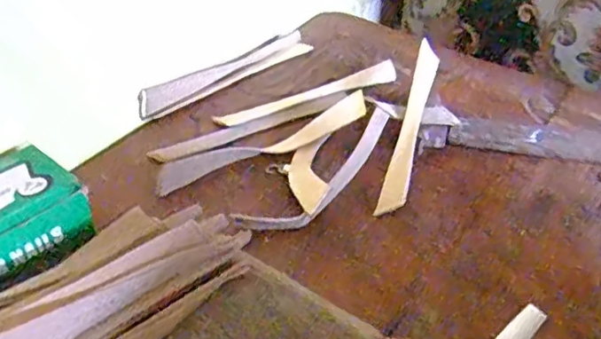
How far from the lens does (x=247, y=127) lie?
52.2cm

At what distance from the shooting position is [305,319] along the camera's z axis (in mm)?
349

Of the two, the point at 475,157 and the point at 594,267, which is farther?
the point at 475,157

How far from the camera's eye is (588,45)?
0.597m

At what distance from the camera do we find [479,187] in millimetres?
467

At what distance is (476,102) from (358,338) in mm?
293

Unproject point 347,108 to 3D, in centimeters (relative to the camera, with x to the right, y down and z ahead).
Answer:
(3.9, -5.0, 50.0)

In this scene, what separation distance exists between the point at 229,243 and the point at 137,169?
0.150 meters

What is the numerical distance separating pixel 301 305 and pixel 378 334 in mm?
47

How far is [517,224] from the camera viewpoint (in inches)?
17.27

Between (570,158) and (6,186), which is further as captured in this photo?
(570,158)

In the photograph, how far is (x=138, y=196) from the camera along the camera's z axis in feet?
1.528

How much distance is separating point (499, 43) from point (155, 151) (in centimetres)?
41.0

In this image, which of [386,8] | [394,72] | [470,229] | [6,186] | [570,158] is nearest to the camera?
[6,186]

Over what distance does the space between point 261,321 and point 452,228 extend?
0.168m

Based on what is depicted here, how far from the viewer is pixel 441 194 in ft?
1.523

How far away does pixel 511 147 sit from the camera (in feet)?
1.617

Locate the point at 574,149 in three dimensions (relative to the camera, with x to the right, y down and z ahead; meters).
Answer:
(0.223, -0.016, 0.488)

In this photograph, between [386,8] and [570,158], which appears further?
[386,8]

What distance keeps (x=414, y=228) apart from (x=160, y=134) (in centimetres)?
22.7

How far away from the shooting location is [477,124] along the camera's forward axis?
1.648ft

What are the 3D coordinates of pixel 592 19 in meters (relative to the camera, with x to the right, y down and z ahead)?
(0.284, -0.145, 0.585)

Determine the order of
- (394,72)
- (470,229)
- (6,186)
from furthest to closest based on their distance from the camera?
1. (394,72)
2. (470,229)
3. (6,186)
